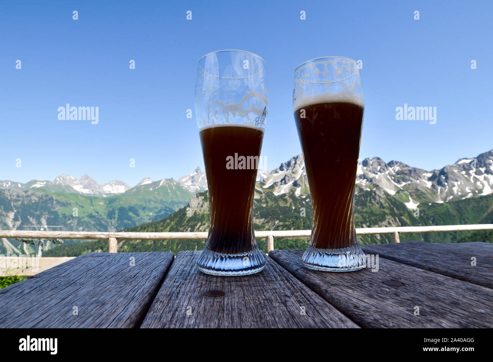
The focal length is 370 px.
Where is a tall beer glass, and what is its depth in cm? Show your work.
Pixel: (231, 156)
Opposite edges: (231, 50), (231, 274)
Span in pixels = 274 - 50 = 224 px
True span ≈ 24.6 cm
Distance = focal length * true span / span in pixels = 370 * 24.6 / 224 = 40.6 cm
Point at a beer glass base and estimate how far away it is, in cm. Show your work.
Pixel: (231, 263)
Opposite edges: (197, 263), (264, 262)
Span in pixels = sqrt((264 - 197)^2 + (263 - 262)^2) = 67 px
True span ≈ 7.0 cm
Distance = focal length * true span / span in pixels = 370 * 7.0 / 67 = 38.7 cm
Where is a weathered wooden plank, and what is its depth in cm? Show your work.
Pixel: (238, 300)
Opposite edges: (157, 294), (357, 326)
Span in pixels = sqrt((357 - 157)^2 + (326 - 294)^2) = 203 px
True span ≈ 15.1 cm
Distance = focal length * true span / span in pixels = 370 * 15.1 / 203 = 27.5 cm
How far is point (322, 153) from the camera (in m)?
0.415
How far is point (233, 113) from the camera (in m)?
0.396
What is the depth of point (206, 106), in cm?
40.2
